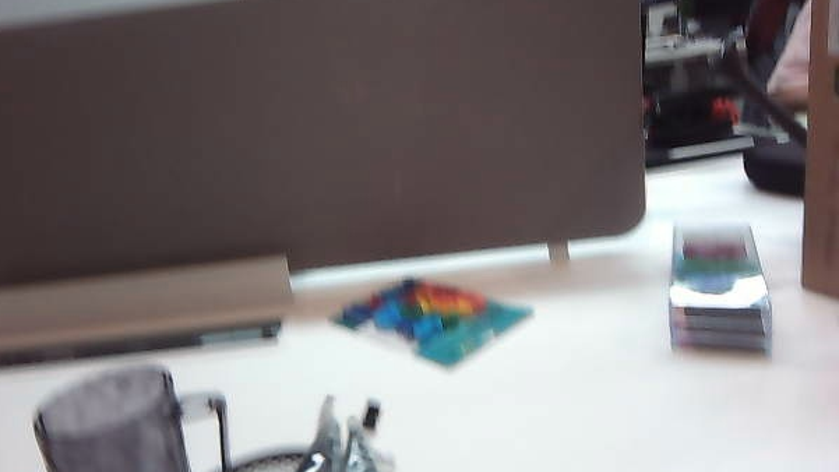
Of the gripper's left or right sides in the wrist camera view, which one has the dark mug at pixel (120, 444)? Left
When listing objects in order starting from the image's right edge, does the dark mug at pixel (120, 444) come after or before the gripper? After
